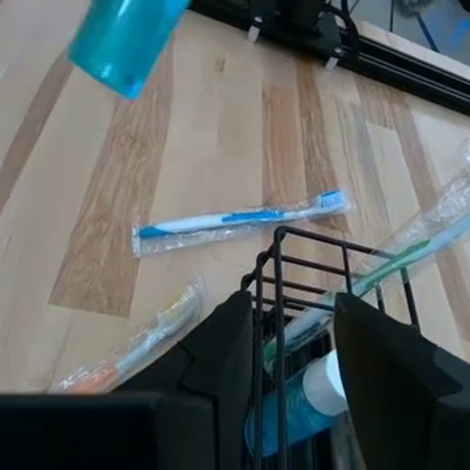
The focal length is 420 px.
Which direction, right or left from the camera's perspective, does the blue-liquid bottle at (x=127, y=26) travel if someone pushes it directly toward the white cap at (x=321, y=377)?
Right.

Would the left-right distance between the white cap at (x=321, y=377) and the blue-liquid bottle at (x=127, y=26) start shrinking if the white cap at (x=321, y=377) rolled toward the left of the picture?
Yes.

